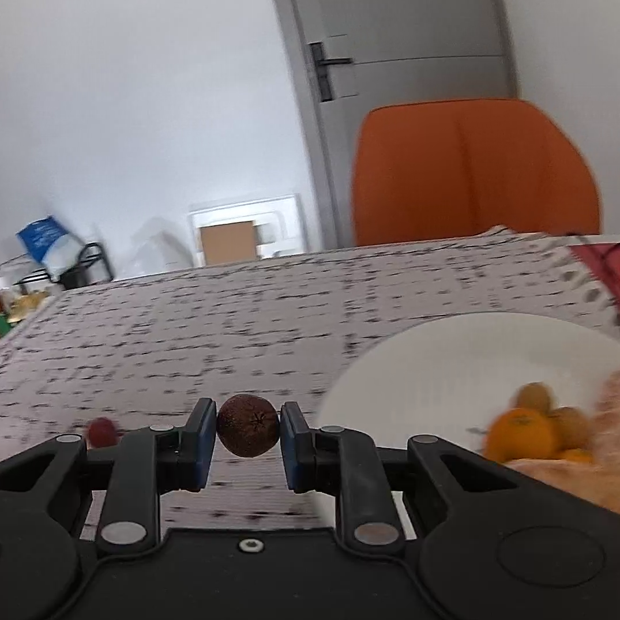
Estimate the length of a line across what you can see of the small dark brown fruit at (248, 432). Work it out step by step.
True span ~ 2.0 cm
Endpoints: (248, 394), (248, 457)
Span in the image = 457 - 394 = 63 px
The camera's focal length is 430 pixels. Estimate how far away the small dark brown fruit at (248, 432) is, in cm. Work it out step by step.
Depth = focal length * true span / span in the image = 430 * 2.0 / 63 = 13.7 cm
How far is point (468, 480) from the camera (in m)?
0.074
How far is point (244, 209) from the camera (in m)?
1.751
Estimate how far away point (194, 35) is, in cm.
145.9
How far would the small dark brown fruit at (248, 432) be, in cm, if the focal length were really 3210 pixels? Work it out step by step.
Depth = focal length * true span / span in the image = 3210 * 2.0 / 63 = 101.9 cm
